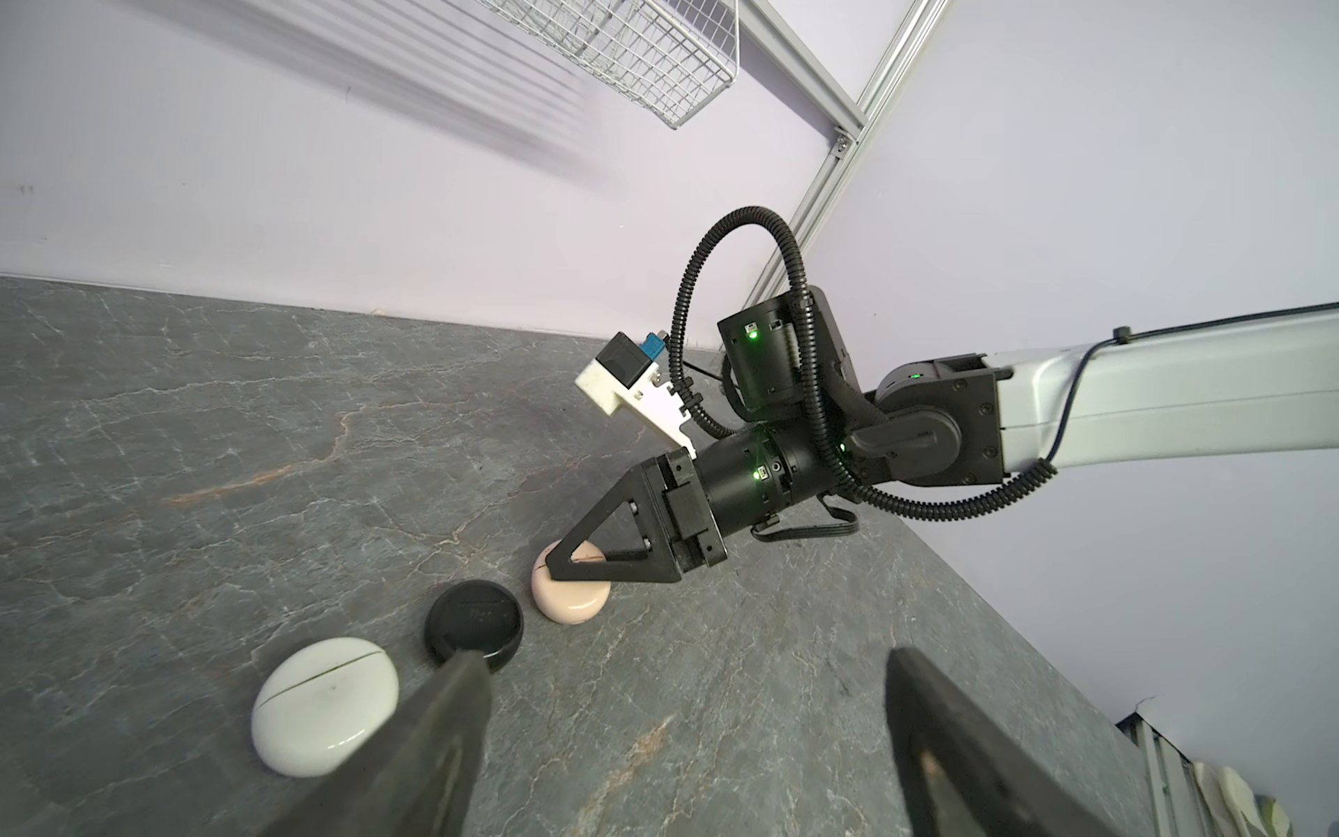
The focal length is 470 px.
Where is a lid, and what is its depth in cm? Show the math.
Pixel: (476, 620)
Edges: (429, 614), (522, 632)
Size in the image = √((522 - 429)² + (632 - 614)²) = 95 px
Physical size ≈ 4.8 cm
Depth = focal length · physical size / size in the image = 470 · 4.8 / 95 = 23.7 cm
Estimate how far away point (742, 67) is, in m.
0.562
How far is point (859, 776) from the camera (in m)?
0.311
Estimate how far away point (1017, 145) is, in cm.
61.9
